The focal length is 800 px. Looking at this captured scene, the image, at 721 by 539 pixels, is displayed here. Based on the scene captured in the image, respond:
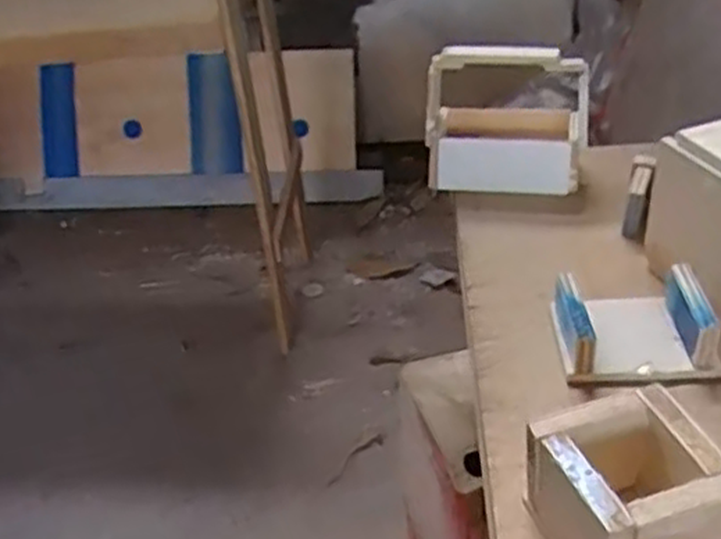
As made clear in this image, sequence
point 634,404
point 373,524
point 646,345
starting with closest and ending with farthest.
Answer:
point 634,404 < point 646,345 < point 373,524

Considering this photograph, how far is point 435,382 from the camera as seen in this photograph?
105.5 cm

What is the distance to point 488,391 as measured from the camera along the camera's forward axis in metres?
0.65

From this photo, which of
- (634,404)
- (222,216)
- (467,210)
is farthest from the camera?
(222,216)

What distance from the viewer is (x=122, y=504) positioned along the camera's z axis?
1.53 meters

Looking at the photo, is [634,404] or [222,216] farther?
[222,216]

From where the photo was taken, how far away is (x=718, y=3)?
1.82 metres

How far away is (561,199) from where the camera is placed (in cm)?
87.0

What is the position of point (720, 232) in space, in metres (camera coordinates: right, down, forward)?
(0.297, -0.030, 0.670)

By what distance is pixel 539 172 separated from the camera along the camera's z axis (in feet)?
2.85

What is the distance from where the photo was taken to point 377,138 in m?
2.54

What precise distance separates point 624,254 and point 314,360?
1.13m

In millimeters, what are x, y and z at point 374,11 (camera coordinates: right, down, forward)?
(40, -758, 2362)

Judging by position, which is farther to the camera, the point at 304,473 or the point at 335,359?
the point at 335,359

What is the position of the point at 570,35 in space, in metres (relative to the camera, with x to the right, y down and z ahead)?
(0.610, -0.682, 2.360)

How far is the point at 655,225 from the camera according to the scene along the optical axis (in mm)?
744

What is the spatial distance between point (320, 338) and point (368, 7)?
103.9 centimetres

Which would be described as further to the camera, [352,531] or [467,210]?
[352,531]

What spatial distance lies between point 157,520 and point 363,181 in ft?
3.94

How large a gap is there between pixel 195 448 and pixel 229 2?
894mm

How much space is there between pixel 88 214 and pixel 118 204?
0.325 ft

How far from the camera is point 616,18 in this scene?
7.273 ft

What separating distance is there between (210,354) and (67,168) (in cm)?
85.8
